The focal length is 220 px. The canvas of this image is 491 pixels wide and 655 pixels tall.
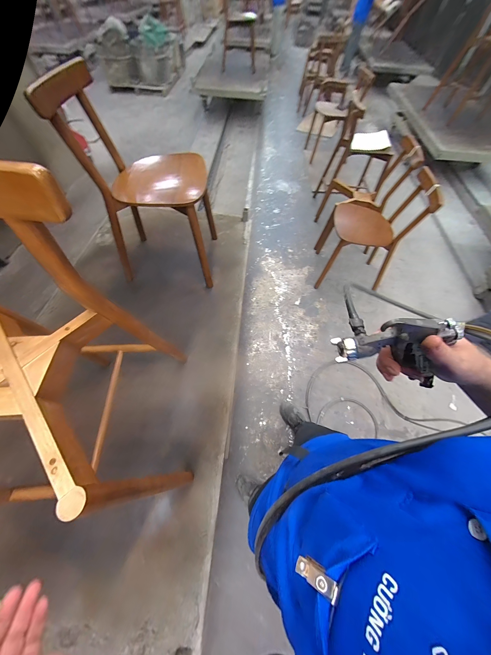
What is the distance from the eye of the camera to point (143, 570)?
0.721 m

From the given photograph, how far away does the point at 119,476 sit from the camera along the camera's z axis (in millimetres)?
744

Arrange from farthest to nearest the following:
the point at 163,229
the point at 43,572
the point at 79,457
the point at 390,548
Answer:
1. the point at 163,229
2. the point at 43,572
3. the point at 79,457
4. the point at 390,548

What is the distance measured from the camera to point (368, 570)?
0.565 feet

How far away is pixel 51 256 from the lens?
36.0 centimetres

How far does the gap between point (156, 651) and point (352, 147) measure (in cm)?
326.5

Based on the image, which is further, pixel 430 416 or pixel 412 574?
pixel 430 416

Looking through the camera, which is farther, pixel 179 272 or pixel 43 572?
pixel 179 272

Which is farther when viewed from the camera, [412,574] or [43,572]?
[43,572]

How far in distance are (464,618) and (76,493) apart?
1.389 feet

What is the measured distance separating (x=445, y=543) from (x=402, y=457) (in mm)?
122

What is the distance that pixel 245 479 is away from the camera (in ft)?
3.815

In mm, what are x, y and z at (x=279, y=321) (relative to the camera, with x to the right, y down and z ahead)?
(269, -49, 1736)

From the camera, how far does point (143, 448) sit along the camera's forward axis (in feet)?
2.728

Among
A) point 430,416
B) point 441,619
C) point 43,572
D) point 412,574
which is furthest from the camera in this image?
point 430,416

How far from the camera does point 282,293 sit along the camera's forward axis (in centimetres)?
188.3

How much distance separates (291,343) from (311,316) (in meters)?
0.334

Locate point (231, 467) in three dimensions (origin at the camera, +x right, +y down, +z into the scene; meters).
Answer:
(-0.080, 0.830, 1.283)

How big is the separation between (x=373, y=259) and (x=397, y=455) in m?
2.419

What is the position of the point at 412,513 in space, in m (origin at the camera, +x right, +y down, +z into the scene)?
(0.143, 0.158, 0.185)

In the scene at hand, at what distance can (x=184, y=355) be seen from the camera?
3.396 feet

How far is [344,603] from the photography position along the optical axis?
0.572ft

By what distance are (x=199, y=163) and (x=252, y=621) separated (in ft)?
7.060
